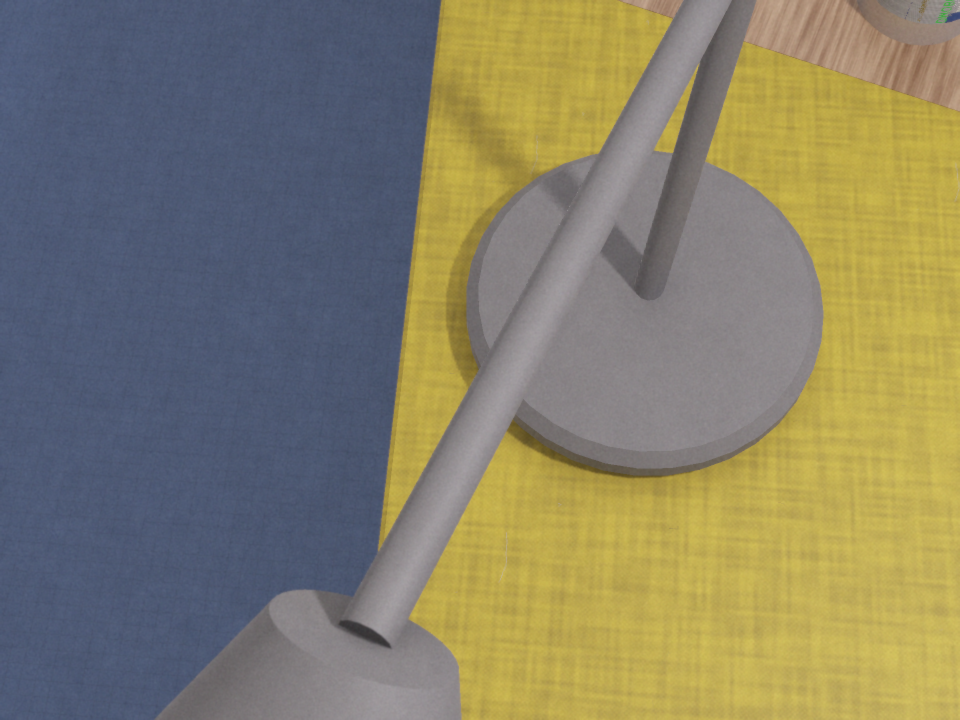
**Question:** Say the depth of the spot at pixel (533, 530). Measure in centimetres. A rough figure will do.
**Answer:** About 54cm.

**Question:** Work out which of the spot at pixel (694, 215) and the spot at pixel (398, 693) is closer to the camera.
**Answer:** The spot at pixel (398, 693).

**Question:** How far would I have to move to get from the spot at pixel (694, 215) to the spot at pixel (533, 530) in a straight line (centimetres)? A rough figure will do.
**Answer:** About 14cm.

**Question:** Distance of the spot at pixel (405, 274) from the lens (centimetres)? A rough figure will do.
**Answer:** About 135cm.

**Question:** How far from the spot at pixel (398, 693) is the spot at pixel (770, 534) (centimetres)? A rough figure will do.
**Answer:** About 30cm.

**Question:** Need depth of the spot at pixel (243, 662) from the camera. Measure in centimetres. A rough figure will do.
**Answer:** About 27cm.

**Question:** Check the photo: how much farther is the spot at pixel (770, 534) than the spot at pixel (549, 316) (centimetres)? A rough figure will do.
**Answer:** About 21cm.

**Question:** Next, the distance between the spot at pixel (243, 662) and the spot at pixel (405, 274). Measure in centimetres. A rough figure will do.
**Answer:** About 109cm.

